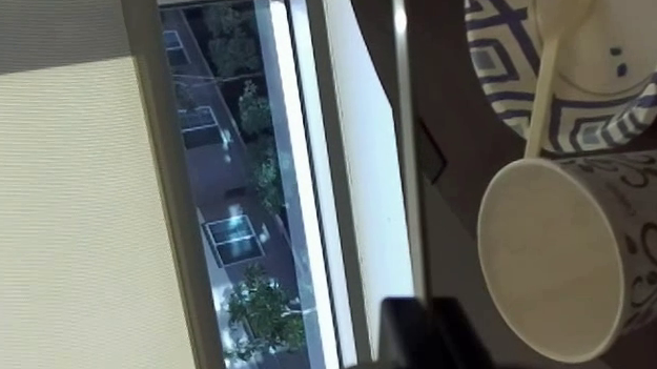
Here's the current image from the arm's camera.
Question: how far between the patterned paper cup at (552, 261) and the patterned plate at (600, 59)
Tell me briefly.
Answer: 14.5 centimetres or so.

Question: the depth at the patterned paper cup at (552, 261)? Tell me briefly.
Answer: Approximately 33.4 centimetres.

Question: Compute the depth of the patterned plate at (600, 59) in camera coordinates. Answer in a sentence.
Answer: It's 42.9 centimetres away.

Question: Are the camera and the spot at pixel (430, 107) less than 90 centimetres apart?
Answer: Yep

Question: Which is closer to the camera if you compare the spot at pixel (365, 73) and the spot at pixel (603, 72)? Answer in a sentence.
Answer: The spot at pixel (603, 72) sits closer.

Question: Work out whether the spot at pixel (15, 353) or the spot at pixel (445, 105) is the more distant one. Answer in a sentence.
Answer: The spot at pixel (15, 353) is the more distant one.

